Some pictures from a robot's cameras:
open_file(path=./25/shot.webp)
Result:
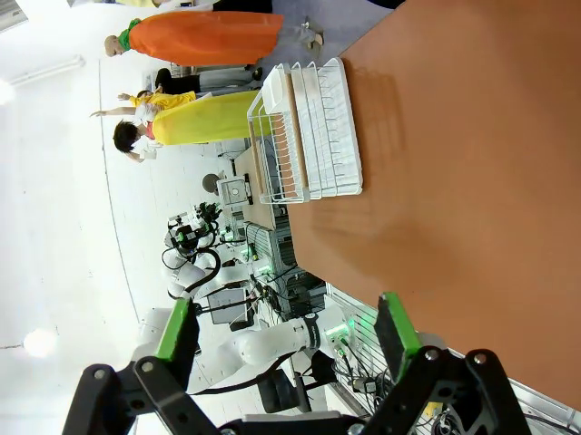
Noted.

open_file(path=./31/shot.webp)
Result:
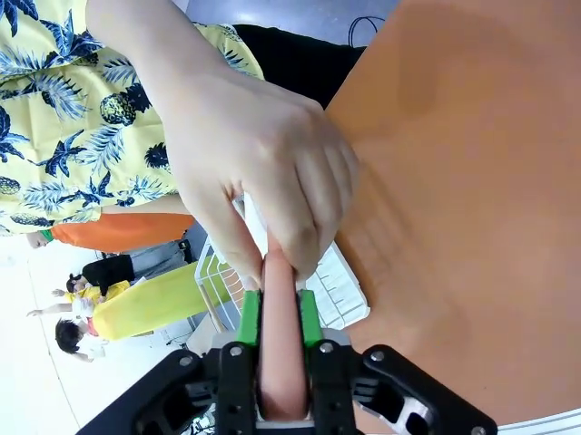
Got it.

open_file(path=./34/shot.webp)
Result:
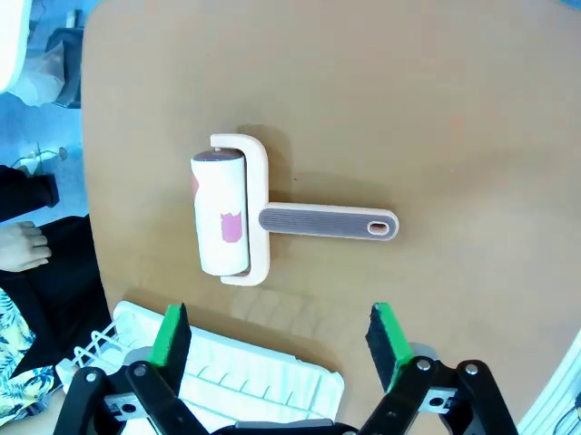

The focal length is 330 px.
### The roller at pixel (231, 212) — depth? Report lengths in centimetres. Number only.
25.0

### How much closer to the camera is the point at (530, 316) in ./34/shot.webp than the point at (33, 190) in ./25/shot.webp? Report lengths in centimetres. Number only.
345.8

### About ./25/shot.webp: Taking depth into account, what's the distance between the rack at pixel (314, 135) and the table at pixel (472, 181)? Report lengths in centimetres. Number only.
56.4

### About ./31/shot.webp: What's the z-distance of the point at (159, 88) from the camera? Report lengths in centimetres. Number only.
20.5

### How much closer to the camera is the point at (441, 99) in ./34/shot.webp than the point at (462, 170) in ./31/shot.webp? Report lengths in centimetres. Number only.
14.8

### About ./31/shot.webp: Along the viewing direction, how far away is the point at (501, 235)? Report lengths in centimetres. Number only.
33.6

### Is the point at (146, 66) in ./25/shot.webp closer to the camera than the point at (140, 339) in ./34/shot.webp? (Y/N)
N

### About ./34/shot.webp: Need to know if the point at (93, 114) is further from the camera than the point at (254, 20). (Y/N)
Y

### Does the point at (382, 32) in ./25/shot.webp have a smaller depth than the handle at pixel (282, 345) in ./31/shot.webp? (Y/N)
N

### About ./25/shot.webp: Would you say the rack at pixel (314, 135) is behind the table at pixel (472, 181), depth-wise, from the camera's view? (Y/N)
Y

